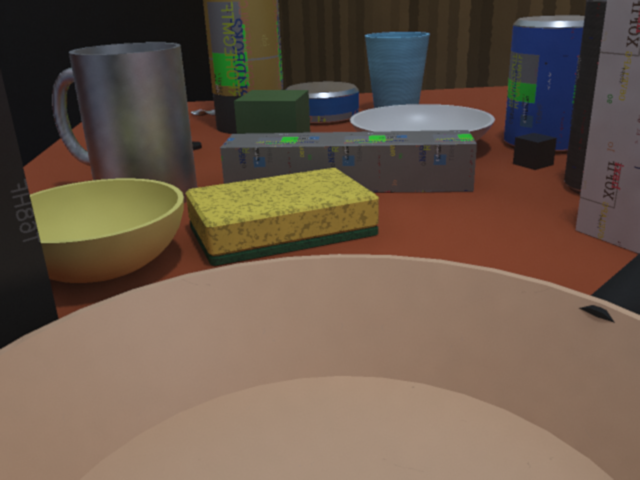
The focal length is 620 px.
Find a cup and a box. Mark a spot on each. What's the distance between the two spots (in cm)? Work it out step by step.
Cup: at (396, 66), depth ≈ 67.3 cm
Box: at (359, 158), depth ≈ 45.1 cm
Gap in the image plane ≈ 14.1 cm
Depth gap = 67.3 - 45.1 = 22.2 cm
Distance = √(gap in the image plane² + depth gap²) = √(14.1² + 22.2²) = 26.3 cm
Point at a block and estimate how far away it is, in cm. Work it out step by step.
Position in the image: (534, 151)
Opposite edges: (514, 149), (554, 154)
Apparent size = √((554 - 514)² + (154 - 149)²) = 40 px
Actual size ≈ 3.2 cm
Distance = focal length · actual size / apparent size = 620 · 3.2 / 40 = 49.6 cm
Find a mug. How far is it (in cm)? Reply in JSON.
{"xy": [129, 113], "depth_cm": 41.3}
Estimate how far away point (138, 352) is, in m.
0.225
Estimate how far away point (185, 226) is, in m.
0.413
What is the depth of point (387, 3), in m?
3.436
